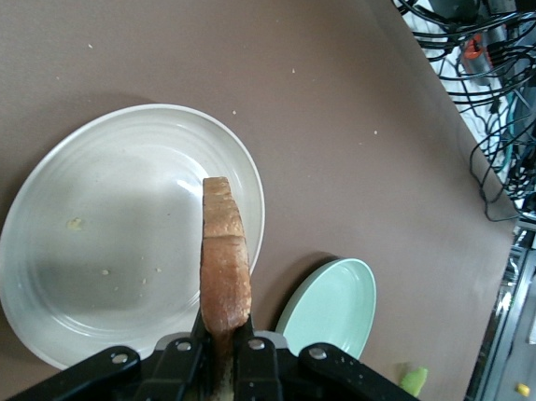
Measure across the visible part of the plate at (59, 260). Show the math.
Actual span ≈ 19.4 cm
Edge pixels: (18, 336), (234, 133)
Span in the image = √((234 − 18)² + (336 − 133)²) = 296 px
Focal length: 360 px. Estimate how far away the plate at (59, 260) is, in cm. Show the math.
Depth = focal length × actual span ÷ span in the image = 360 × 19.4 ÷ 296 = 23.6 cm
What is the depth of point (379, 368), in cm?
64.1
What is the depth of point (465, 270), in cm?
88.9
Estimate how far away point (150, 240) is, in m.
0.282
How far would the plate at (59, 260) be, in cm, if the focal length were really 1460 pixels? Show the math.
Depth = focal length × actual span ÷ span in the image = 1460 × 19.4 ÷ 296 = 95.7 cm
